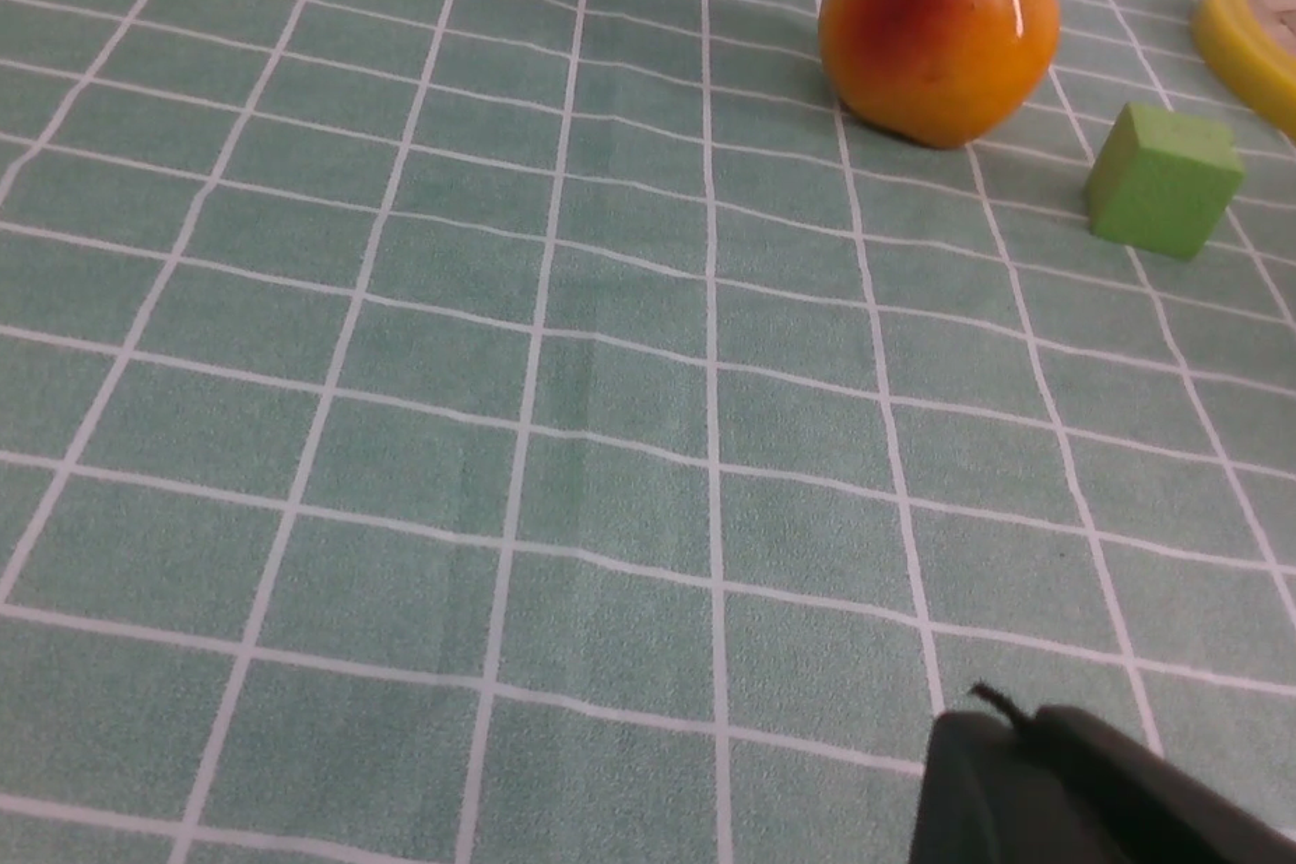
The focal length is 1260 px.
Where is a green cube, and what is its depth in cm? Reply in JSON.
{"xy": [1168, 169], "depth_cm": 39.4}
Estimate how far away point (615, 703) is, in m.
0.247
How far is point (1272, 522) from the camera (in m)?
0.326
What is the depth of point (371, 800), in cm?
22.3
